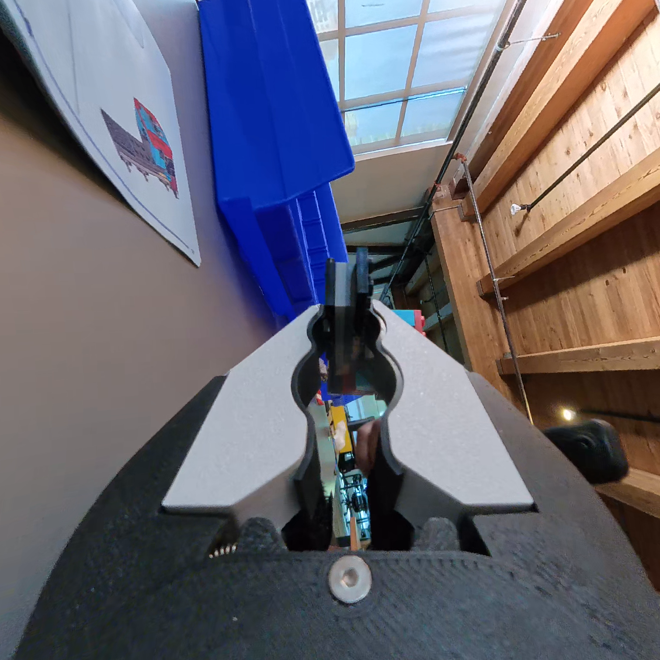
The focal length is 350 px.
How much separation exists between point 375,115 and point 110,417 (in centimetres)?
452.0

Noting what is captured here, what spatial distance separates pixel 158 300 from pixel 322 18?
361.2 cm

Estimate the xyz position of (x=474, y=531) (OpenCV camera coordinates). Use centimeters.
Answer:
(2.5, 3.5, 5.8)

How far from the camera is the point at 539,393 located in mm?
4530

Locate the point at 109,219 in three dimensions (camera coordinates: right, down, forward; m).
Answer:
(-0.074, -0.037, 0.126)

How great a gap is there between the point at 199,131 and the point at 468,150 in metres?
5.21

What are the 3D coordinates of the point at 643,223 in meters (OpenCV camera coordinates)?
(2.495, -0.835, 2.684)

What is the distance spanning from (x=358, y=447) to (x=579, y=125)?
414.2cm

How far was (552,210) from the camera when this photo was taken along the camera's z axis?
3.71 m

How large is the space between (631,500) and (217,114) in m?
4.16

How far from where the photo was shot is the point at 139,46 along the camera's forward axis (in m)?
0.18

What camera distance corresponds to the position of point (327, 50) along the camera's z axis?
310.2cm

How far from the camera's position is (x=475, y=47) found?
3.25m

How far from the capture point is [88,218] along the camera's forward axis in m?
0.11

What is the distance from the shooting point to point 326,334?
128 mm

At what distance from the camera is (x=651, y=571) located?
3144mm

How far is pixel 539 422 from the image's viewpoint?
14.926ft

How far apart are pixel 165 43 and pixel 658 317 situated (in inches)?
145.27
